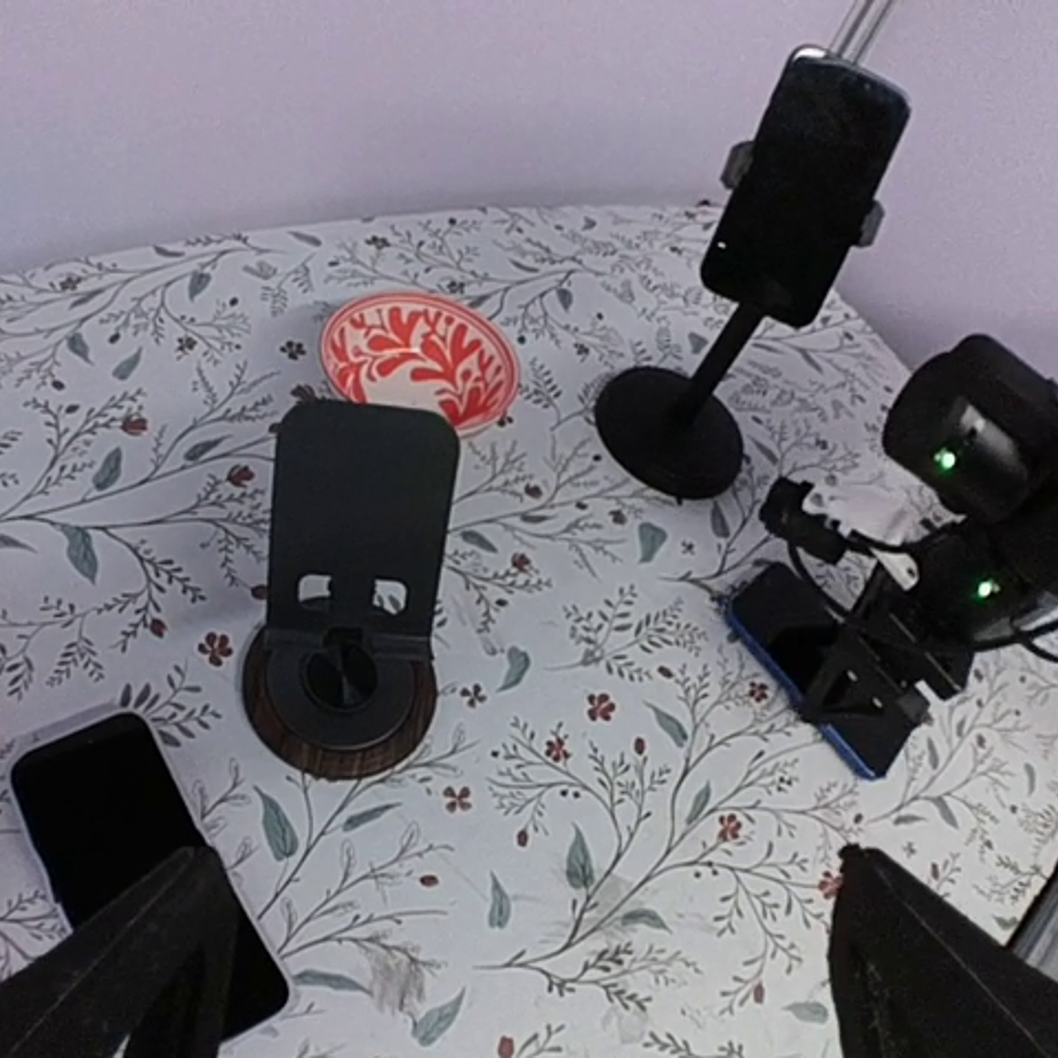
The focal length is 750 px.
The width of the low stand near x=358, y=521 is 6.8 cm.
